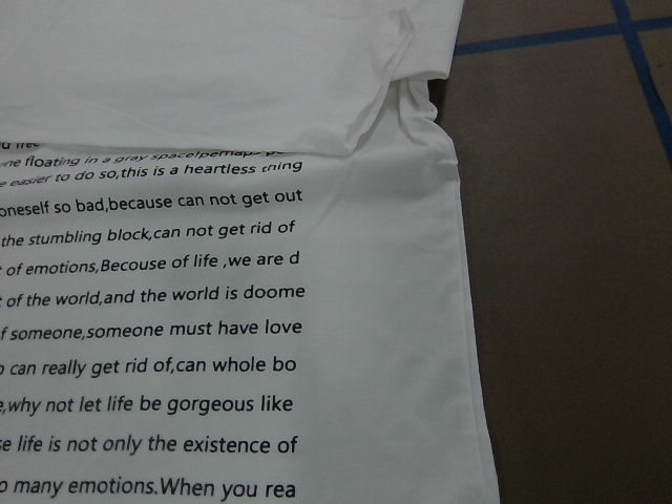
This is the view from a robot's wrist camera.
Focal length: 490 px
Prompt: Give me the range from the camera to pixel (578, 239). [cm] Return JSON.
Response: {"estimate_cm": 29.8}

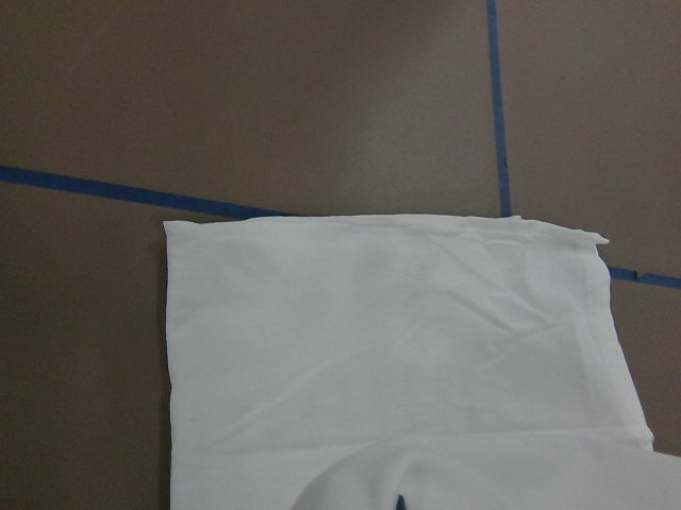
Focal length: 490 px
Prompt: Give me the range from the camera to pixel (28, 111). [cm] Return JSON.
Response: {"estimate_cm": 31.3}

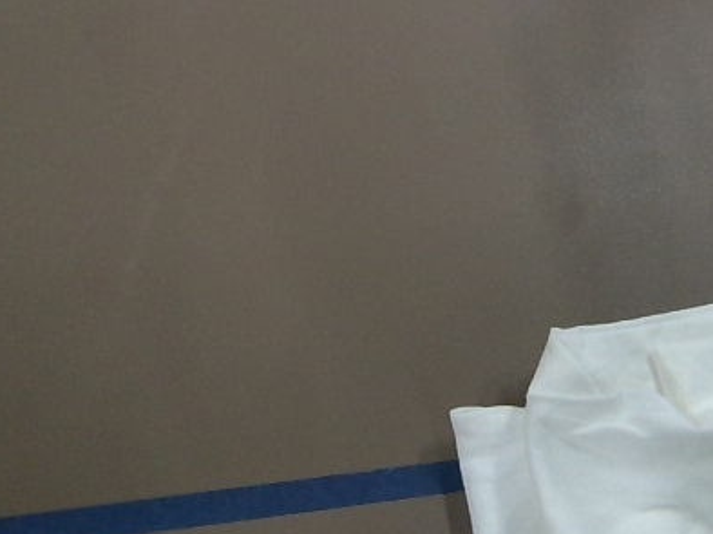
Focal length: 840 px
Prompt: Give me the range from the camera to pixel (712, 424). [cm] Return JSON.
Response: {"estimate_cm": 28.3}

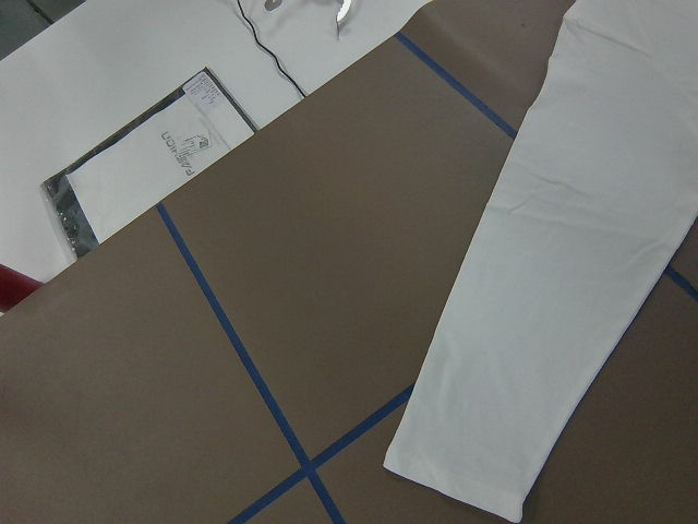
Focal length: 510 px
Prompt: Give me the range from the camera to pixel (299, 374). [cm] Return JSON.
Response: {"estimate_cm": 54.5}

